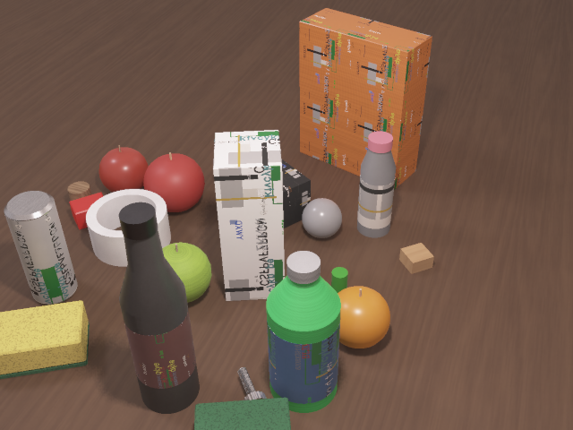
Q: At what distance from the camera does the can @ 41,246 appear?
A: Roughly 74.3 centimeters from the viewpoint.
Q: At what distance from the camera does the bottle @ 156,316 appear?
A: Roughly 59.2 centimeters from the viewpoint.
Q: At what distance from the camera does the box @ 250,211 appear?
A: Roughly 72.1 centimeters from the viewpoint.
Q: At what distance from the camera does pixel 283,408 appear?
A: Roughly 63.9 centimeters from the viewpoint.
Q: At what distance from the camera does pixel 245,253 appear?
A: Roughly 75.6 centimeters from the viewpoint.
